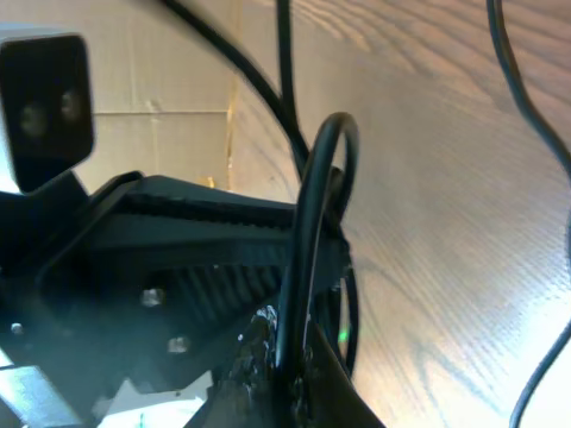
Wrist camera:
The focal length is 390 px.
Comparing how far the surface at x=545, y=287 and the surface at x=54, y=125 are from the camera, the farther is the surface at x=545, y=287.
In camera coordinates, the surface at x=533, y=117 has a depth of 0.233 metres.
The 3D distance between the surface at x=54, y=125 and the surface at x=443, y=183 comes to 0.274 metres.
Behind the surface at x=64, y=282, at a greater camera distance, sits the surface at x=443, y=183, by 0.196 metres.
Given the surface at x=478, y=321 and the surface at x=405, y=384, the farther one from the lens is the surface at x=405, y=384.
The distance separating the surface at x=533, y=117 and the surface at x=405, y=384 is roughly 0.269 metres.
